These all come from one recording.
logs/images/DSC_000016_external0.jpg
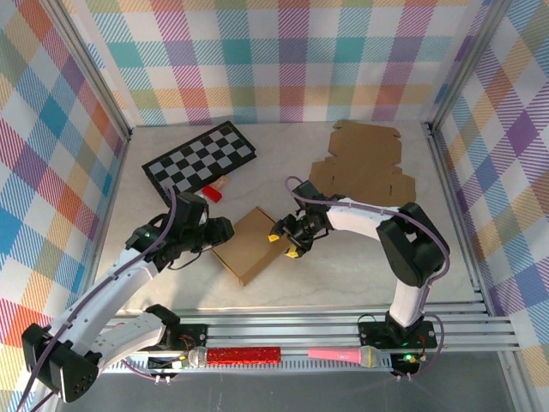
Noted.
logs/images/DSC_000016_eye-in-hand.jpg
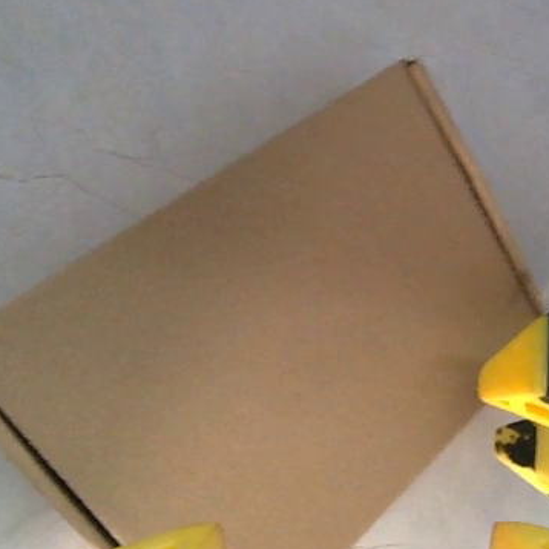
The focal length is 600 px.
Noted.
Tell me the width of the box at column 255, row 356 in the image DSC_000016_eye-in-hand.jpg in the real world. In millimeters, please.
138
